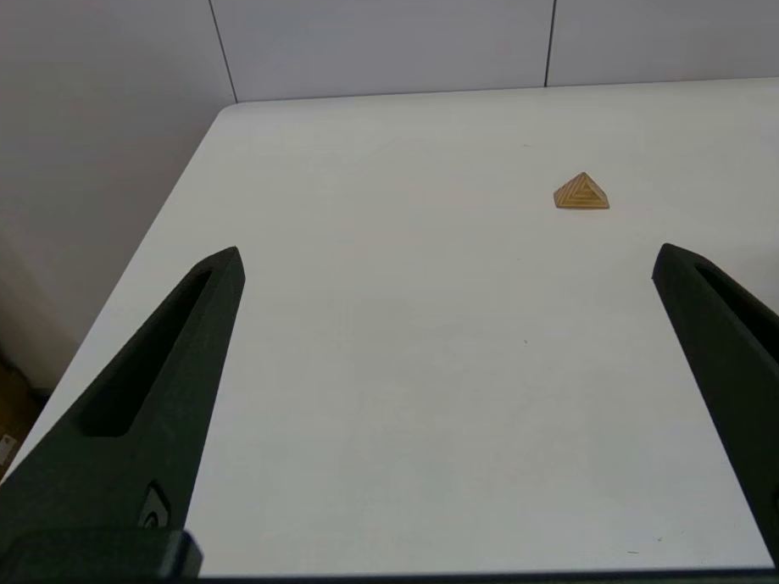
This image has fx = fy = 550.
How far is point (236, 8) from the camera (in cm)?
62.7
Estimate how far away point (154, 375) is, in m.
0.088
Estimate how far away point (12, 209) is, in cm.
82.8
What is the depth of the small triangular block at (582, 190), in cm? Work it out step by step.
True size: about 4.0 cm
Endpoints: (557, 190), (602, 190)
Size in pixels = 602 - 557 = 45 px
Depth = focal length * true size / size in pixels = 550 * 4.0 / 45 = 48.9 cm
